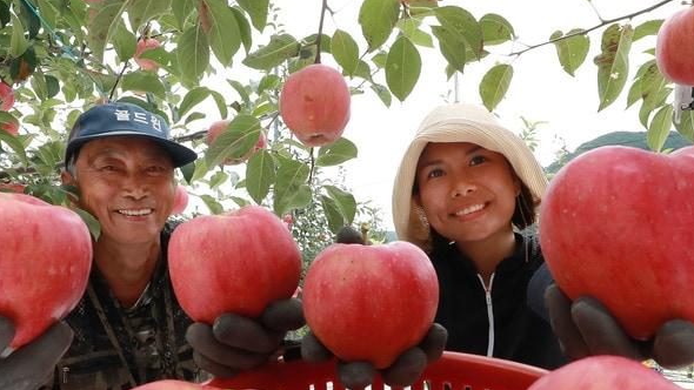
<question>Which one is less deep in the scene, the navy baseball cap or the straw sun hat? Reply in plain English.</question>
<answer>Between the navy baseball cap and the straw sun hat, the one that comes first in depth is the straw sun hat.</answer>
